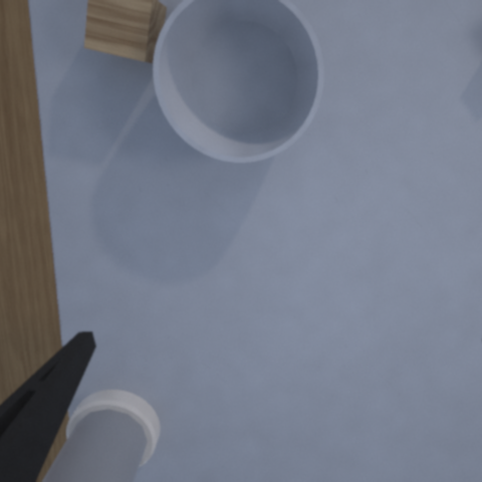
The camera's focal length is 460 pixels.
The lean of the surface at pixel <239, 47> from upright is 90°.
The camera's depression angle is 71°.
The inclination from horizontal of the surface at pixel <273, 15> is 76°.
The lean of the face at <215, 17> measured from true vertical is 17°.
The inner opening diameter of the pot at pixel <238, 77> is 110 millimeters.
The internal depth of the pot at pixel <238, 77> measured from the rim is 58 millimeters.
